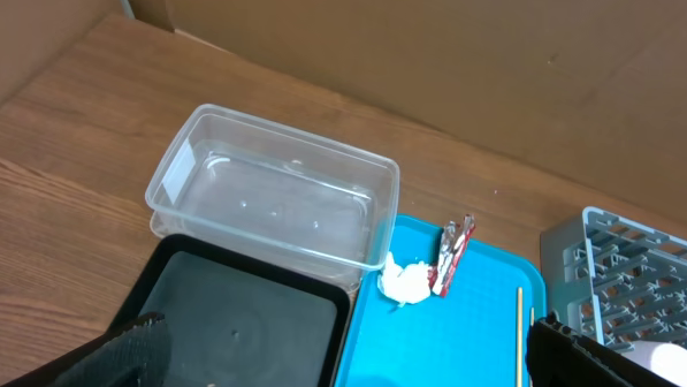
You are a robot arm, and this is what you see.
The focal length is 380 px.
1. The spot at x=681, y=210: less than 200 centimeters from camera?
Yes.
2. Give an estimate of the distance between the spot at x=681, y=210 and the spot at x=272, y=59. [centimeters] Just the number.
91.1
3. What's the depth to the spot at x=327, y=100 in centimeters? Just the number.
75.4
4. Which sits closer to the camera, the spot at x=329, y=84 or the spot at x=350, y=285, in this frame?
spot at x=350, y=285
